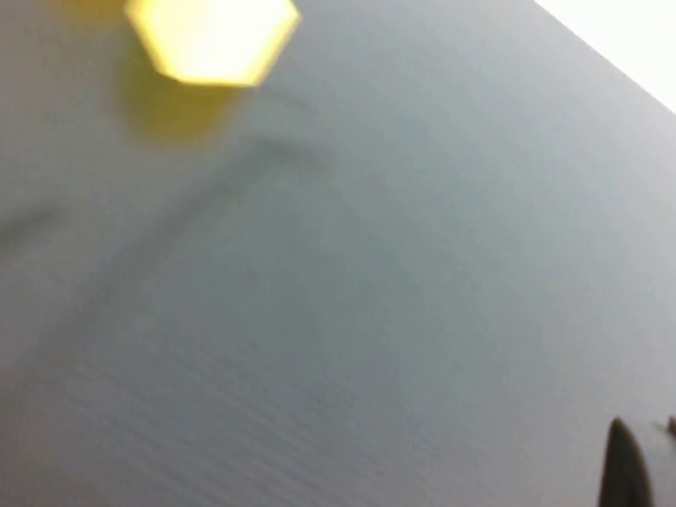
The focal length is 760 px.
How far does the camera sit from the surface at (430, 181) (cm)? 33.2
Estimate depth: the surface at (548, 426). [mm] 266
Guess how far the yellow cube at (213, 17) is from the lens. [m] 0.264
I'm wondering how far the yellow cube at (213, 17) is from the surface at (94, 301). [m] 0.115
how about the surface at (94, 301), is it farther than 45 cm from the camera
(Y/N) N
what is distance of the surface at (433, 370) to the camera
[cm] 25.3
